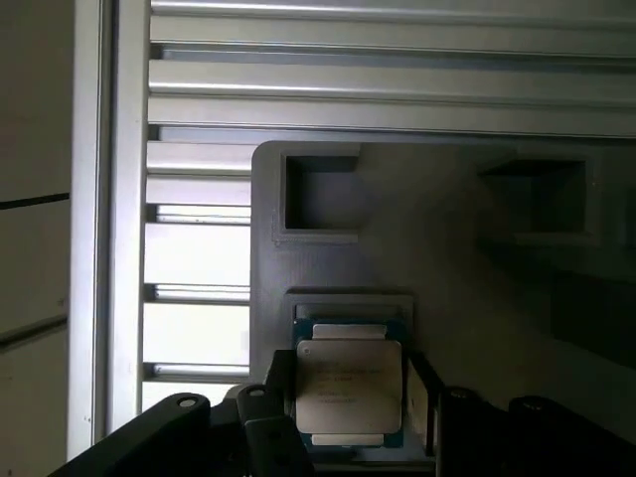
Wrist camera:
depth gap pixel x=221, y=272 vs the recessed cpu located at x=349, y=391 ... 4.0 cm
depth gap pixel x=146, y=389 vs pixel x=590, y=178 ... 4.5 cm
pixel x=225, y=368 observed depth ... 19.6 cm
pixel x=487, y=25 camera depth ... 19.2 cm
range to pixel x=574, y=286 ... 17.3 cm
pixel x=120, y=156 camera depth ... 19.3 cm
